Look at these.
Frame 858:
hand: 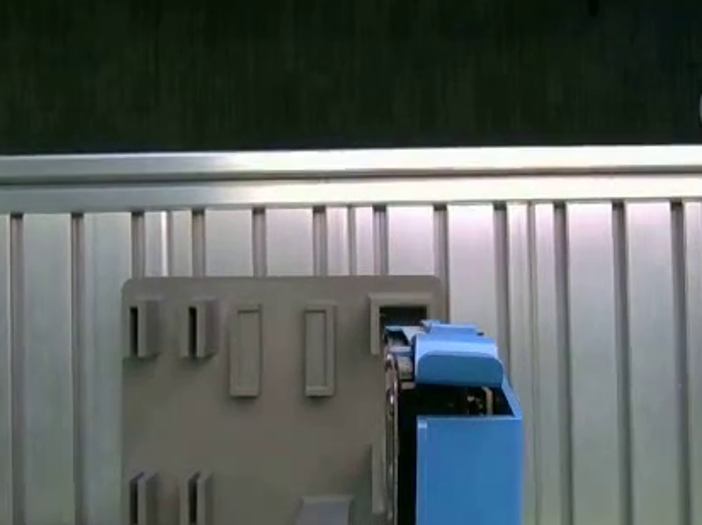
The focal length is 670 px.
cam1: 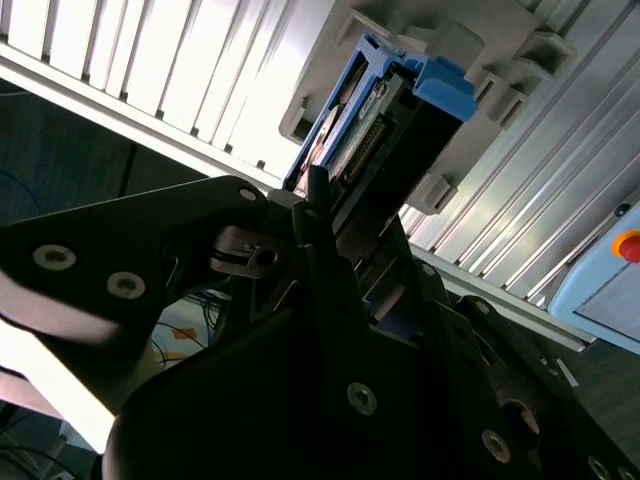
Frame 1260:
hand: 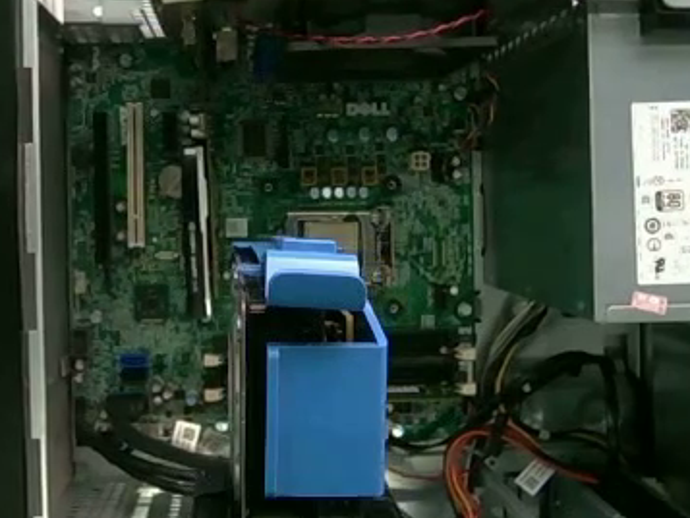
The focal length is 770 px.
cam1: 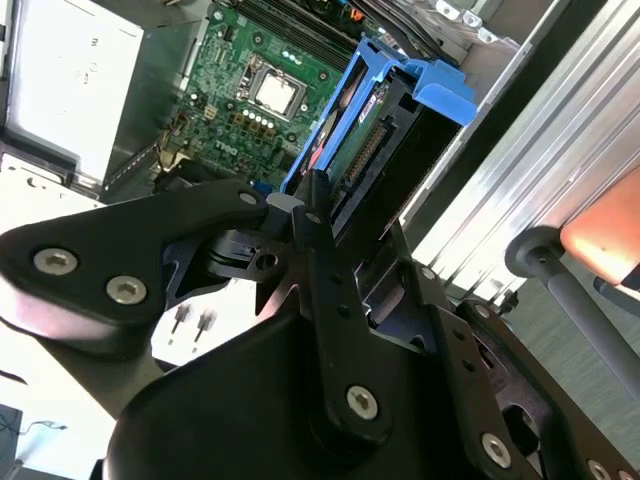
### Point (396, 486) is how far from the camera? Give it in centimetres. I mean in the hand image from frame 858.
12.2cm

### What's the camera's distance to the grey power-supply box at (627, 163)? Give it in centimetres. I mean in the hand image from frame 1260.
33.8cm

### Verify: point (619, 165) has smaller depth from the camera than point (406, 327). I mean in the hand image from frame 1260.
yes

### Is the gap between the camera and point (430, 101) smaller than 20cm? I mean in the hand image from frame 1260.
no

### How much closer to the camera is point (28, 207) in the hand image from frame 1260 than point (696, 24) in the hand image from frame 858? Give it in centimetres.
94.4cm

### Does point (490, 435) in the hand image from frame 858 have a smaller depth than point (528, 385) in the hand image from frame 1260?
yes

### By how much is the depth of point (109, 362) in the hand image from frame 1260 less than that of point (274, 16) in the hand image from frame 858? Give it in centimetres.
81.6cm

